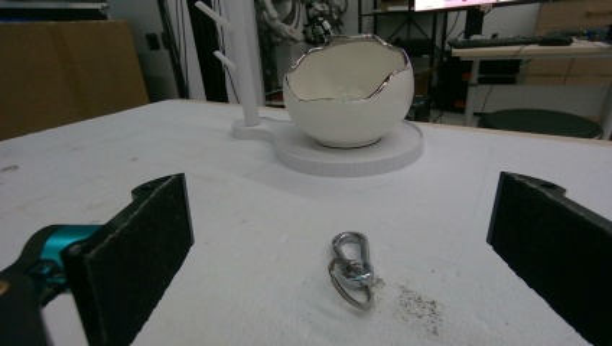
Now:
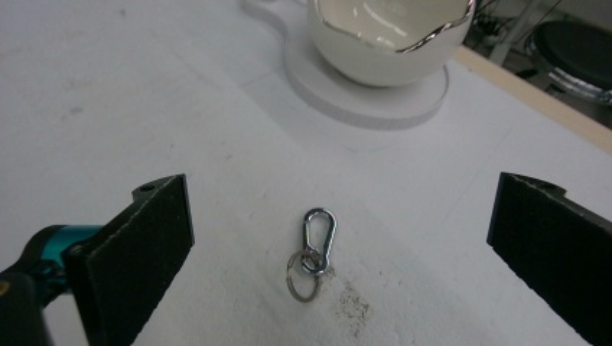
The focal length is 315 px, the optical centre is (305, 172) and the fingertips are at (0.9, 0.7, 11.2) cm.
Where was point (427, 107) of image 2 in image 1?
[412, 145]
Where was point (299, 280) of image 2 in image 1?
[349, 292]
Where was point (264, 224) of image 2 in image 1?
[294, 259]
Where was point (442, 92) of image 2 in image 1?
[419, 138]
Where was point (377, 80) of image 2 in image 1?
[358, 132]
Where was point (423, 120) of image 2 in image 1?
[413, 159]
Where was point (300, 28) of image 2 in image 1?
[285, 130]
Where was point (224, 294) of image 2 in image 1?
[266, 330]
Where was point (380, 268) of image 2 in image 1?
[430, 267]
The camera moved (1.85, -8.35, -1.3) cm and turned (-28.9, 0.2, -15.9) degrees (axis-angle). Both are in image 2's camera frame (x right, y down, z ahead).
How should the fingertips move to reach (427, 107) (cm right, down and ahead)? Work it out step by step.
In image 1: (412, 145)
Lens distortion: small
Without the rotation = (412, 145) rotated by (28.9, -0.2, 15.9) degrees = (457, 3)
Parallax in y = 3 - 107 = -104 px
Pixels from centre = 3 - 172 = -169 px
Depth = (focal length × move down - pixels from centre × move ahead) / parallax = (315 × (-8.35) - (-169) × (-1.3)) / (-104) = (-2630.25 - 219.7) / (-104) = -2849.95 / (-104) = 27.4 cm
Right of the camera = (x - centre x) × depth / focal length = (427 - 305) × 27.4 / 315 = 10.6 cm
Down from the camera = (y - centre y) × depth / focal length = (107 - 172) × 27.4 / 315 = -5.7 cm
From the fingertips = (right, down, depth) - fingertips = (10.6, -5.7, 27.4) - (0.9, 0.7, 11.2) = (9.7, -6.4, 16.2) cm
Is that point where the fingertips would close? no
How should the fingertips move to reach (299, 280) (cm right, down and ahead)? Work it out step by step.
In image 1: (349, 292)
Lens distortion: small
Without the rotation = (349, 292) rotated by (28.9, -0.2, 15.9) degrees = (334, 136)
Parallax in y = 136 - 280 = -144 px
Pixels from centre = 136 - 172 = -36 px
Depth = (focal length × move down - pixels from centre × move ahead) / parallax = (315 × (-8.35) - (-36) × (-1.3)) / (-144) = (-2630.25 - 46.8) / (-144) = -2677.05 / (-144) = 18.6 cm
Right of the camera = (x - centre x) × depth / focal length = (299 - 305) × 18.6 / 315 = -0.4 cm
Down from the camera = (y - centre y) × depth / focal length = (280 - 172) × 18.6 / 315 = 6.4 cm
From the fingertips = (right, down, depth) - fingertips = (-0.4, 6.4, 18.6) - (0.9, 0.7, 11.2) = (-1.3, 5.7, 7.4) cm
Is that point where the fingertips would close? no
